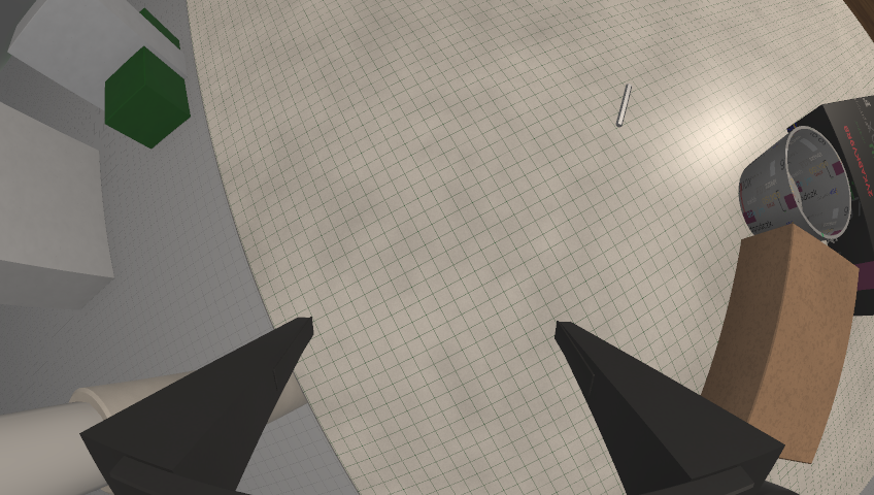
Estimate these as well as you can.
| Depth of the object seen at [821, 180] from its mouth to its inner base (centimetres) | 4.4 cm |
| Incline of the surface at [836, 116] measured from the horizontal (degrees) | 0 degrees |
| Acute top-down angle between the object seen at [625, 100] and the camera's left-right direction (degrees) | 66 degrees |
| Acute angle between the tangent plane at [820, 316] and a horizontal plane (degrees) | 0 degrees |
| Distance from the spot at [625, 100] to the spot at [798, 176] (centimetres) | 13.7 cm |
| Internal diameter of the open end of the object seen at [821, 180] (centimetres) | 6.3 cm |
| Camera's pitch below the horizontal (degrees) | 79 degrees |
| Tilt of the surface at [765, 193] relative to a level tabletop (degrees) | 86 degrees |
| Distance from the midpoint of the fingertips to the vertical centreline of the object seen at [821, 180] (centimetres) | 22.4 cm |
